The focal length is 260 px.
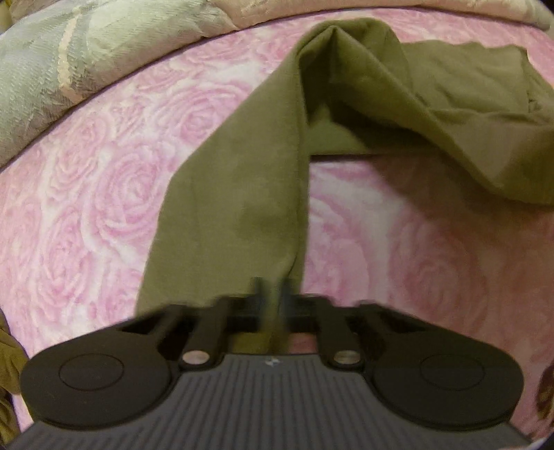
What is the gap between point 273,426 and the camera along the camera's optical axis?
0.04 metres

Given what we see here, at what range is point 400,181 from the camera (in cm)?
21.5

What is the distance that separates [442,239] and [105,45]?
49.6cm

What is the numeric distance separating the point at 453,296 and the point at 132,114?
0.42 m

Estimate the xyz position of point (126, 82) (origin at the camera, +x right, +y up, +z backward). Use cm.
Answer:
(-24.0, 23.9, -33.1)

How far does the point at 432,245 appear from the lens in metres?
0.19

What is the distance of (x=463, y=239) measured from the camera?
0.615 feet

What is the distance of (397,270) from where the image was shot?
192mm

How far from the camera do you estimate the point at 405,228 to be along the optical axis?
7.98 inches

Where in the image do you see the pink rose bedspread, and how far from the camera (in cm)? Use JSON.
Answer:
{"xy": [86, 215], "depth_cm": 25.0}

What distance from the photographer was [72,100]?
1.035 feet

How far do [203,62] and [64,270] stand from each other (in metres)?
0.33

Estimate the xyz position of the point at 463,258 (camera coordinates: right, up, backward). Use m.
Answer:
(0.163, -0.025, -0.182)

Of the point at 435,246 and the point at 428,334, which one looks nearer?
the point at 428,334

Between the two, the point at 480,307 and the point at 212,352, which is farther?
the point at 480,307

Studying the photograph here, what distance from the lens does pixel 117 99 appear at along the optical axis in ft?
1.04

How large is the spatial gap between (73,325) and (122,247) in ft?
0.36

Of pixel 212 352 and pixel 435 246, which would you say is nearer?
pixel 212 352
